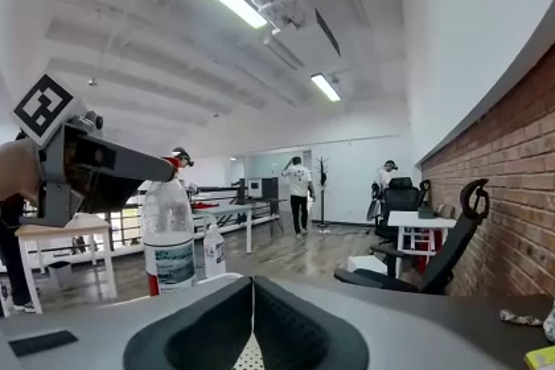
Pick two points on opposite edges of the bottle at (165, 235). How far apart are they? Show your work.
Actual size ≈ 6.2 cm
Endpoints: (142, 238), (194, 233)
Apparent size = √((194 - 142)² + (238 - 233)²) = 52 px
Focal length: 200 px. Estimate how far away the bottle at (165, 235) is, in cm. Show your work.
Depth = focal length × actual size / apparent size = 200 × 6.2 / 52 = 23.8 cm
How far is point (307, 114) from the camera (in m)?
5.260
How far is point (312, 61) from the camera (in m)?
2.548
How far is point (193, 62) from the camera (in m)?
3.726
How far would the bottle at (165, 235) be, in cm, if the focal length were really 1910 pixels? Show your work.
Depth = focal length × actual size / apparent size = 1910 × 6.2 / 52 = 227.7 cm
